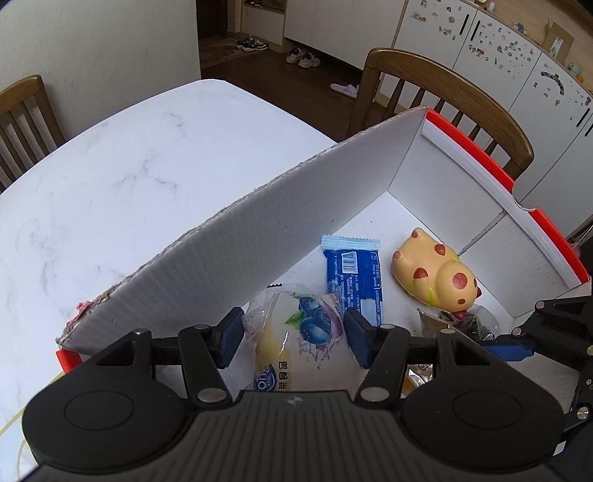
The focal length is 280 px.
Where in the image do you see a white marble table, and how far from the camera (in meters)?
(111, 185), 0.248 meters

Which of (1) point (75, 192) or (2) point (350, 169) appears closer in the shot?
(2) point (350, 169)

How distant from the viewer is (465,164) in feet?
0.60

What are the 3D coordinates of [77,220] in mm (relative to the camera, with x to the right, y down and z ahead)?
(-225, -28, 223)

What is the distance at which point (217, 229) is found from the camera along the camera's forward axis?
114 mm

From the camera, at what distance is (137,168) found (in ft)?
0.86

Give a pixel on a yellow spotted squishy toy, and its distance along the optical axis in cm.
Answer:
[433, 274], 18.3 cm

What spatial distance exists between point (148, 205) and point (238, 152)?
0.11 meters

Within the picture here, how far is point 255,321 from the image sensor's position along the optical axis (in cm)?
13.9

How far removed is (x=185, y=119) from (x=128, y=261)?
0.664 feet

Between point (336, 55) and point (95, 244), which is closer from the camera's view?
point (95, 244)

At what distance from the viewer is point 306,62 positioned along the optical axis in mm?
1891

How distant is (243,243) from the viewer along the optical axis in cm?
13.9

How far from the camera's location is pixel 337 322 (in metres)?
0.14

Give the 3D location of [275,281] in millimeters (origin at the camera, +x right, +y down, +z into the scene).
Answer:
(-15, 27, 215)

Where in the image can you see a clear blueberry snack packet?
[300,333]

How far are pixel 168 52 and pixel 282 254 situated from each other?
1055mm

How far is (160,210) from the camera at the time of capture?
0.24 meters

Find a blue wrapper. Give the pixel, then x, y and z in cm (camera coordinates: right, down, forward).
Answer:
(354, 278), at (4.6, 2.4, 20.7)

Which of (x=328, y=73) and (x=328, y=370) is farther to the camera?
(x=328, y=73)

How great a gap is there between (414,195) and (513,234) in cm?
10.5
